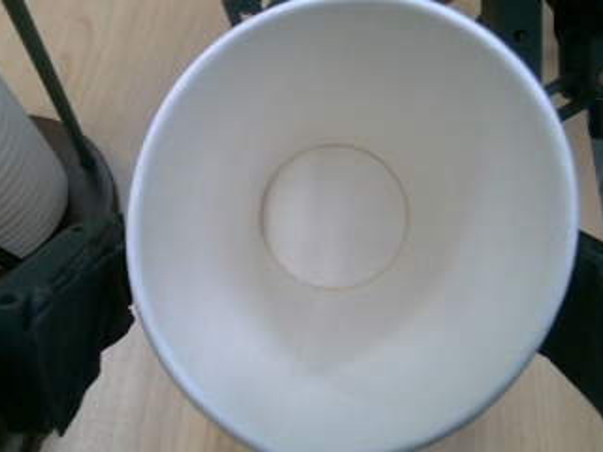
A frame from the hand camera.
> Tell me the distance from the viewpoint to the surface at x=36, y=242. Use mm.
181 millimetres
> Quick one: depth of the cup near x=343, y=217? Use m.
0.109 metres
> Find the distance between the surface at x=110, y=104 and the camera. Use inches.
9.4 inches
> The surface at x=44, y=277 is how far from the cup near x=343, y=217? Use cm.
7.1 centimetres
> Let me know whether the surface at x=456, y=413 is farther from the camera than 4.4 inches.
no
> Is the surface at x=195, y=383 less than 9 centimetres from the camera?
yes
